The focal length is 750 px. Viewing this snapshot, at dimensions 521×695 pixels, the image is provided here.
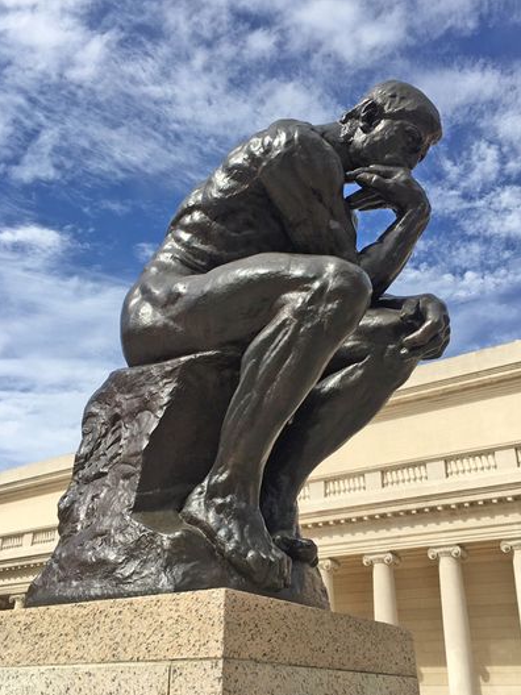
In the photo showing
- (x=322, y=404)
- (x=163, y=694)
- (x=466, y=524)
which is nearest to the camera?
(x=163, y=694)

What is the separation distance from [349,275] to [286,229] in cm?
68

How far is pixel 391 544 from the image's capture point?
23923 millimetres

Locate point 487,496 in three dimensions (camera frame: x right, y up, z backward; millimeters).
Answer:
(6738, -4432, -22227)

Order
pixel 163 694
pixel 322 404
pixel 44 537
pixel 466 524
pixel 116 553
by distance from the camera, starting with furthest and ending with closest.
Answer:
pixel 44 537
pixel 466 524
pixel 322 404
pixel 116 553
pixel 163 694

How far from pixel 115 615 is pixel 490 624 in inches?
969

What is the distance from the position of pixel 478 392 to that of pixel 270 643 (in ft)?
90.1

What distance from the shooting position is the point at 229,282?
3309mm

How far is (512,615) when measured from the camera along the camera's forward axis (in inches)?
951

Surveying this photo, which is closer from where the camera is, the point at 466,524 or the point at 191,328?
the point at 191,328

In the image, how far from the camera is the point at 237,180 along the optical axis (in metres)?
3.75

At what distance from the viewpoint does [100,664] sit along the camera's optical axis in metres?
2.64

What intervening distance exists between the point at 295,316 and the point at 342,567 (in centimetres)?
2556

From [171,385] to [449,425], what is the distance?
27.0 m

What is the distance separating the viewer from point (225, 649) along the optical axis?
7.98 ft

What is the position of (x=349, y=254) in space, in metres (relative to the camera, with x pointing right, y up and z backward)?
(0.43, 0.45, -3.65)

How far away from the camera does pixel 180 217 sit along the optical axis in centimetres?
392

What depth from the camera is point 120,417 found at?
3505mm

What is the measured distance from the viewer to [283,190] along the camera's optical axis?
360cm

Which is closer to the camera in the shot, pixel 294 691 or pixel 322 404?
pixel 294 691

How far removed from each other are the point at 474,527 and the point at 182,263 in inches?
824

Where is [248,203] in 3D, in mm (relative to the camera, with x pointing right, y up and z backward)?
(-62, 721, -3762)

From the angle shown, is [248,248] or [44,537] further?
[44,537]
